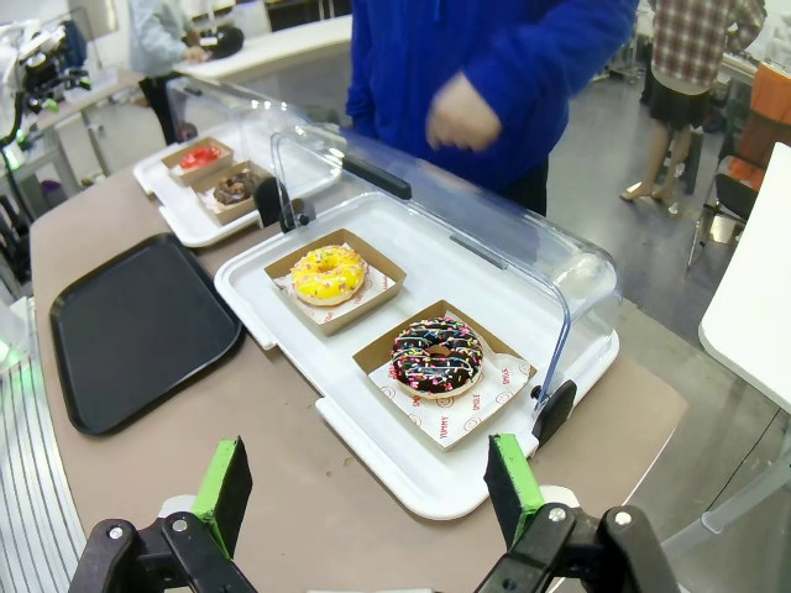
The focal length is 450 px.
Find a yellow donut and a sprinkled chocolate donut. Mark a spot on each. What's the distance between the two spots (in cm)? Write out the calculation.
Yellow donut: pixel (328, 277), depth ≈ 53.9 cm
Sprinkled chocolate donut: pixel (438, 352), depth ≈ 44.3 cm
Gap across the image ≈ 14.9 cm
Depth gap = 53.9 - 44.3 = 9.6 cm
Straight-line distance = √(gap across the image² + depth gap²) = √(14.9² + 9.6²) = 17.7 cm
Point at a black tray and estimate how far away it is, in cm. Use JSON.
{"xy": [141, 324], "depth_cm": 55.2}
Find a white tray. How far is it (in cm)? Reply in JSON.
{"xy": [438, 484], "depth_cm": 38.2}
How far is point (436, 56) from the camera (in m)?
0.625
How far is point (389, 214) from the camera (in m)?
0.680
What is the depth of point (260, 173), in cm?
76.6
